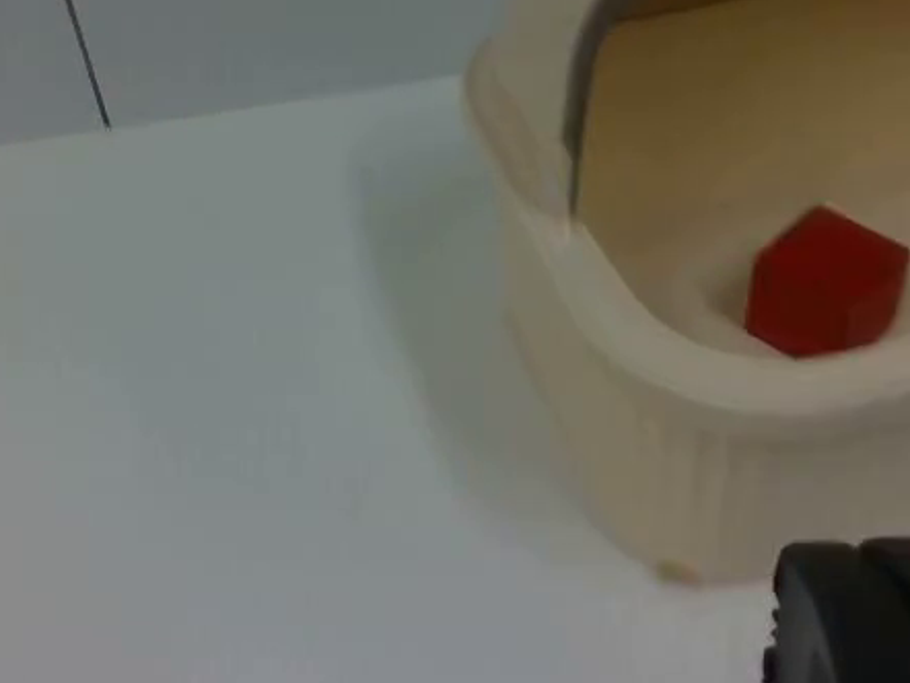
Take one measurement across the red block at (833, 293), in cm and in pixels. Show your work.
Actual size: about 7.0 cm
Edge pixels: (756, 255), (893, 323)
Size in the image = sqrt((893 - 756)^2 + (323 - 255)^2) = 153 px
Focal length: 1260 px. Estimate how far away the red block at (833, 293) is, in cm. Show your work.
Depth = focal length * actual size / size in the image = 1260 * 7.0 / 153 = 57.6 cm
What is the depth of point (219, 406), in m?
0.60
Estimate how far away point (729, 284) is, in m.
0.62
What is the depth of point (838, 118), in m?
0.65
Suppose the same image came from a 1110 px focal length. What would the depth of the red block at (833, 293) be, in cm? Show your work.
Depth = focal length * actual size / size in the image = 1110 * 7.0 / 153 = 50.8 cm
